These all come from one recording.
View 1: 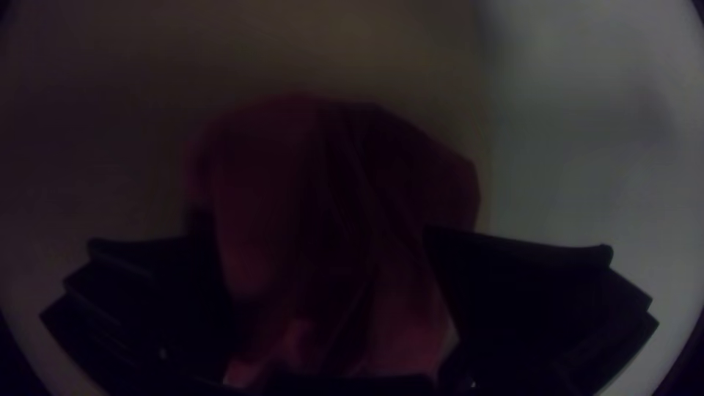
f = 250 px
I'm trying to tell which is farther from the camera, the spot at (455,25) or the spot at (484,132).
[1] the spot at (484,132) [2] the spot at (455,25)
1
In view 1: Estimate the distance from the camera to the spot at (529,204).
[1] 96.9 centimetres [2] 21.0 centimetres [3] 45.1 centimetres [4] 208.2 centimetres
3
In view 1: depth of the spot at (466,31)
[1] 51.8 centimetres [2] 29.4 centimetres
2
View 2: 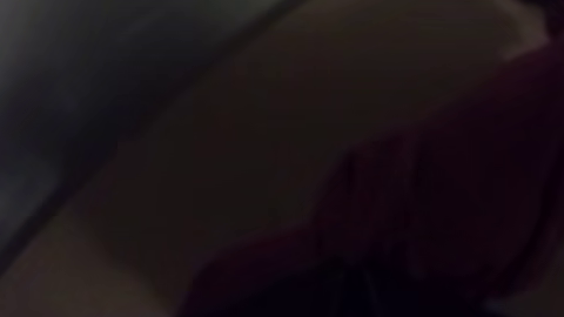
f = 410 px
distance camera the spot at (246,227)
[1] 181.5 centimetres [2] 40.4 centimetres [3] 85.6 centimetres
2
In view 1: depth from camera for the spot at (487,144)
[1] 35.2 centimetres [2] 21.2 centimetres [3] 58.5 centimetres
1
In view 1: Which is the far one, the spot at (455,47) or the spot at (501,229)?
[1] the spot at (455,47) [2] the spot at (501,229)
2
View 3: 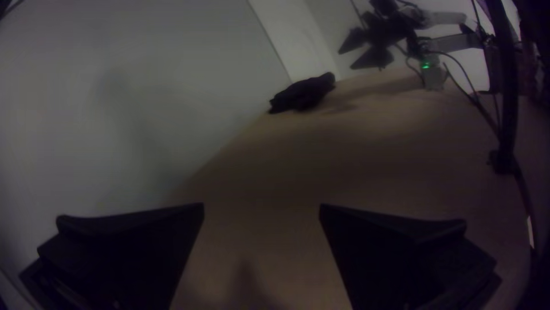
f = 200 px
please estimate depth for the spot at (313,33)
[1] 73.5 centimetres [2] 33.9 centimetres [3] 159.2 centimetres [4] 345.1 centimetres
3
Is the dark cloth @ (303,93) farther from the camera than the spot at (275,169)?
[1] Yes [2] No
1
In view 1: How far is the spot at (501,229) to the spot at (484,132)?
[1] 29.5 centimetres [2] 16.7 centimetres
1
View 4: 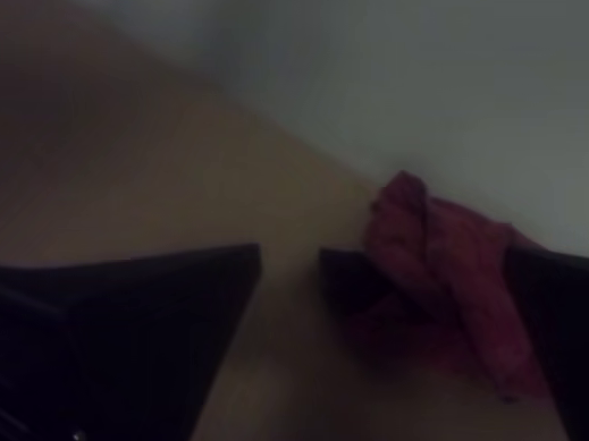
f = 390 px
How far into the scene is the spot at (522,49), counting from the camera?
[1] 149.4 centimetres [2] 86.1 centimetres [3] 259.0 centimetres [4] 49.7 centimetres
4
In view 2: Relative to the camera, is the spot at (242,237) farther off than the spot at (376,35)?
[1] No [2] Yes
1
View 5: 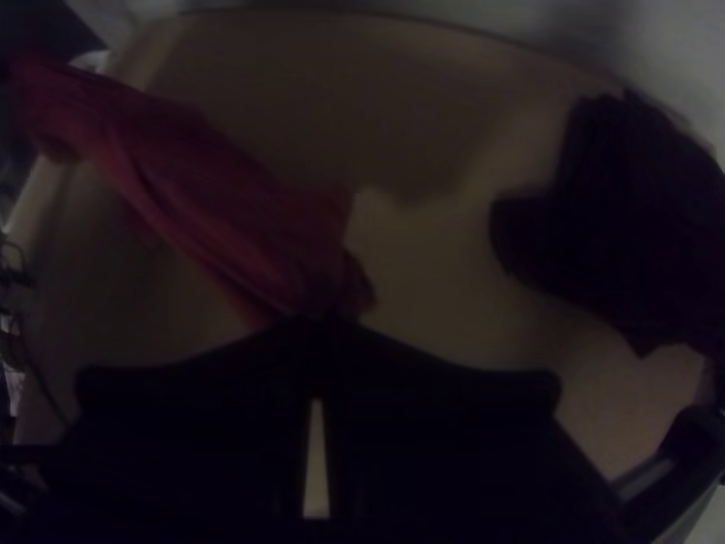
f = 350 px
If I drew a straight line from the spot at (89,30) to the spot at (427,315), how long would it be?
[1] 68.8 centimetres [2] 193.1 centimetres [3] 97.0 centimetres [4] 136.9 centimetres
2
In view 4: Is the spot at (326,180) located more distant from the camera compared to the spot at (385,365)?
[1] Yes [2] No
1
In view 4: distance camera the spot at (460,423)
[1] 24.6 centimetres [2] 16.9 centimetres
1
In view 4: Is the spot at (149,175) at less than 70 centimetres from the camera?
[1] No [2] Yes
2
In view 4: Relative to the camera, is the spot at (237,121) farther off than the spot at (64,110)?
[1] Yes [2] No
1
